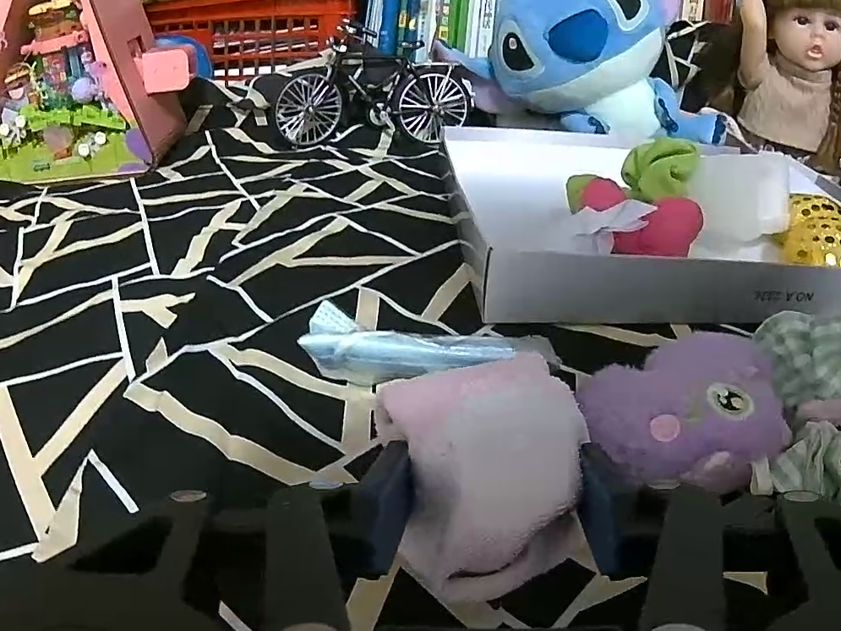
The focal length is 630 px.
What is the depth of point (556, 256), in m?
0.268
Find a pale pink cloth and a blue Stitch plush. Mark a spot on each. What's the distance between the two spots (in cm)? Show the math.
Pale pink cloth: pixel (485, 448), depth ≈ 13.1 cm
Blue Stitch plush: pixel (577, 41), depth ≈ 45.8 cm
Offset in the image plane ≈ 24.3 cm
Depth offset = 45.8 - 13.1 = 32.7 cm
Total distance = √(offset in the image plane² + depth offset²) = √(24.3² + 32.7²) = 40.7 cm
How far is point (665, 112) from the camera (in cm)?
50.0
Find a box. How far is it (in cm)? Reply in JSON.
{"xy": [670, 297], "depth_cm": 28.8}
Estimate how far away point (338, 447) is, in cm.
20.4
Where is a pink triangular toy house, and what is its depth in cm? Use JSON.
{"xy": [62, 49], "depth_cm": 38.2}
